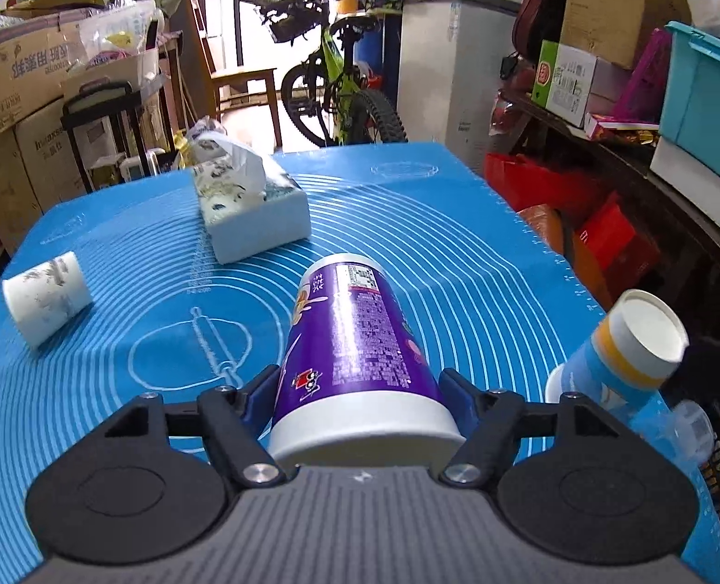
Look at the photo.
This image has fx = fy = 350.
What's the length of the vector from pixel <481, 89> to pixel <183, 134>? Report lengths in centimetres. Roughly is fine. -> 131 centimetres
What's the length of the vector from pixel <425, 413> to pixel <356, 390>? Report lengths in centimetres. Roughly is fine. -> 2 centimetres
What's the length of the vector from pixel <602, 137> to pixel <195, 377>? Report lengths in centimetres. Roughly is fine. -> 88 centimetres
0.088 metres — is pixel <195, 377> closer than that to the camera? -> Nope
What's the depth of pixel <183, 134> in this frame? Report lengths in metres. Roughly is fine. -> 1.35 metres
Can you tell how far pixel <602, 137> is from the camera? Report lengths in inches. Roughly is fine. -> 23 inches
